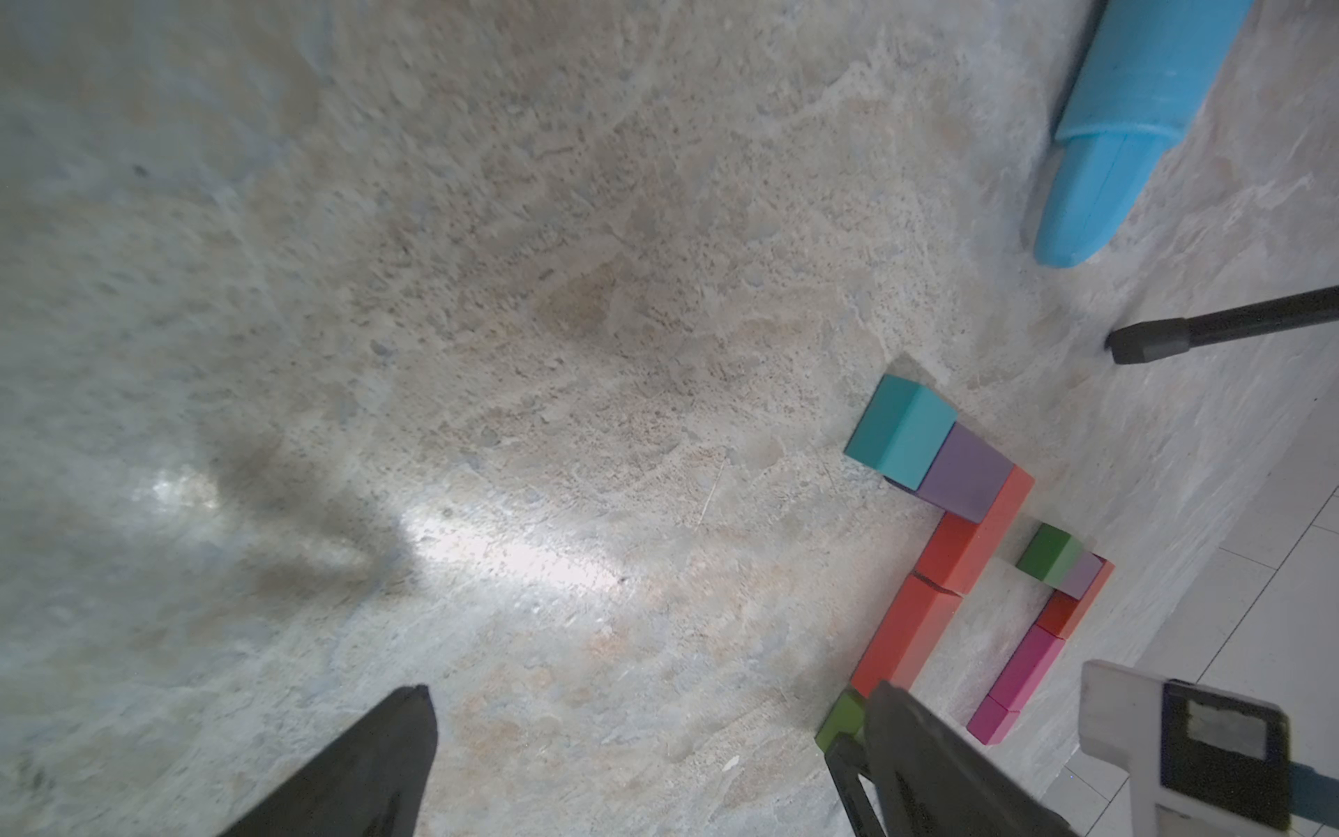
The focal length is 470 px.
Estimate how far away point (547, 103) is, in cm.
8.8
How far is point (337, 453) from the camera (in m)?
0.092
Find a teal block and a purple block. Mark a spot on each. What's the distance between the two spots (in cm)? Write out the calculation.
Teal block: at (899, 428), depth ≈ 15.3 cm
Purple block: at (964, 472), depth ≈ 18.0 cm
Gap across the image ≈ 4.2 cm
Depth gap = 18.0 − 15.3 = 2.7 cm
Straight-line distance = √(gap across the image² + depth gap²) = √(4.2² + 2.7²) = 5.0 cm
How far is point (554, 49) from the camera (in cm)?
8.6
